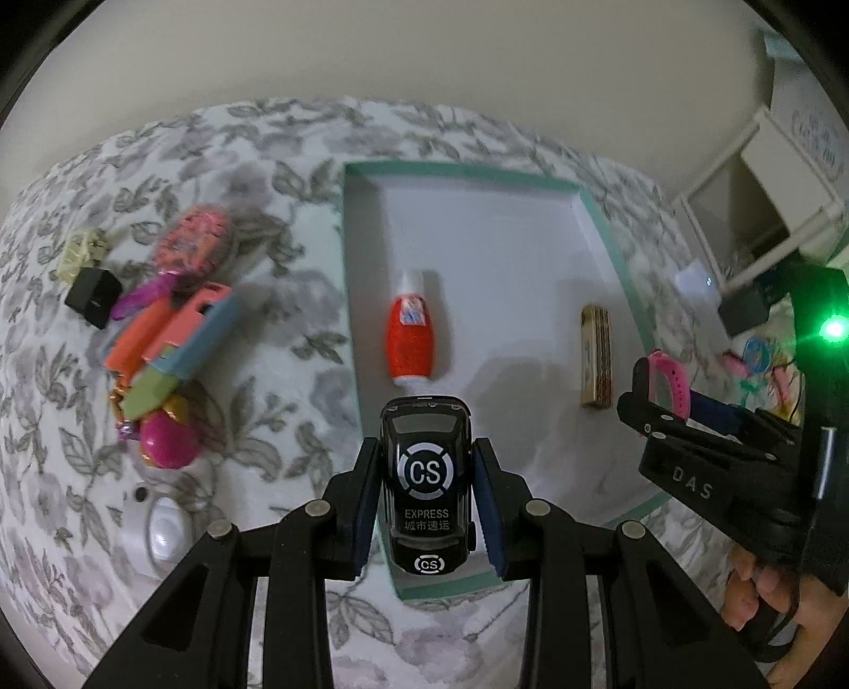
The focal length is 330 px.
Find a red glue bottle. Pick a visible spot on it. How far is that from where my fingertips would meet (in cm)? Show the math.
Where the fingertips would meet: pixel (422, 449), depth ≈ 13.1 cm
Red glue bottle: pixel (409, 330), depth ≈ 18.7 cm
Forward = object depth - fingertip depth = 18.7 - 13.1 = 5.6 cm
Right of the fingertips ≈ -0.7 cm
Down from the fingertips ≈ -5.4 cm
Total distance = √(forward² + right² + down²) = √(5.6² + (-0.7)² + (-5.4)²) = 7.8 cm
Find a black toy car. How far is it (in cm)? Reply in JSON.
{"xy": [427, 477], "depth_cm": 9.7}
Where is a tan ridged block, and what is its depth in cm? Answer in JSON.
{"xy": [595, 355], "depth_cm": 21.3}
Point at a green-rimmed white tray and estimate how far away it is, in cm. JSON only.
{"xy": [477, 173], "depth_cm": 24.1}
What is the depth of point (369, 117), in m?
0.276
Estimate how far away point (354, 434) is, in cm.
18.6
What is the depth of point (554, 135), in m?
0.339
